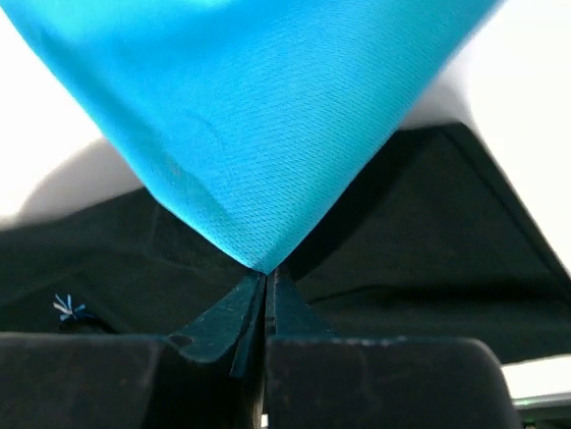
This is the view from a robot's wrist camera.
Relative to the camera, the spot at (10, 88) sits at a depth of 29 centimetres.
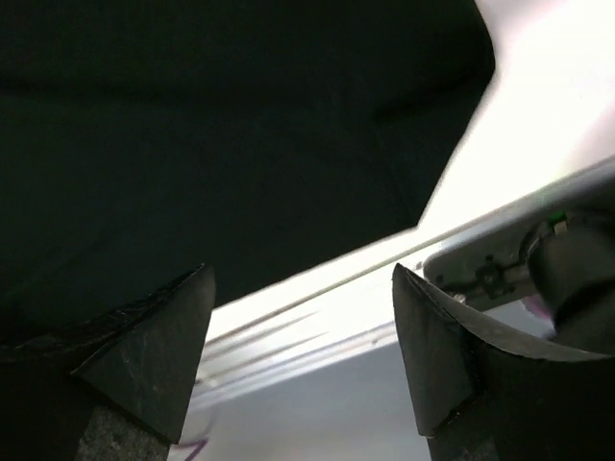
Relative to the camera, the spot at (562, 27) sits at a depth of 19 centimetres.
